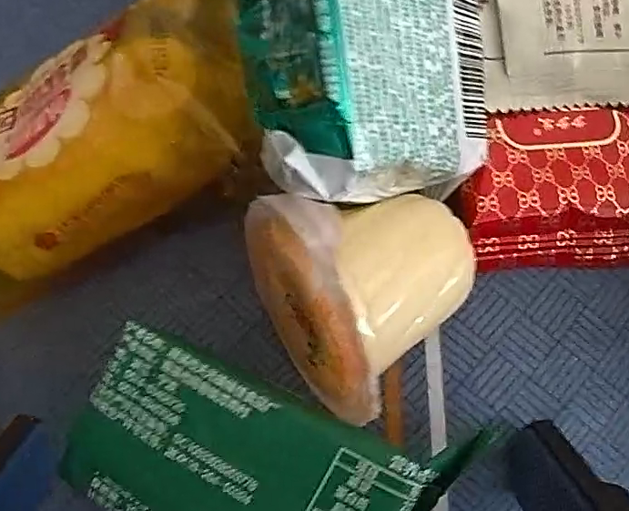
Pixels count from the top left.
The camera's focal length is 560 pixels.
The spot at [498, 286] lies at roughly 4.9 inches from the camera.
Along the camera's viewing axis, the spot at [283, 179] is 3.4 inches out.
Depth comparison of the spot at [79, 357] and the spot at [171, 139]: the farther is the spot at [79, 357].
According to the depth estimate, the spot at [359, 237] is 3.8 inches from the camera.
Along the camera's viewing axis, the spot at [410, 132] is 3.7 inches out.
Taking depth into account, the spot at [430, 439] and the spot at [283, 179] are 2.6 inches apart.
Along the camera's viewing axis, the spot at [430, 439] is 4.6 inches out.
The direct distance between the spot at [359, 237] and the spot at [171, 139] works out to 1.8 inches.
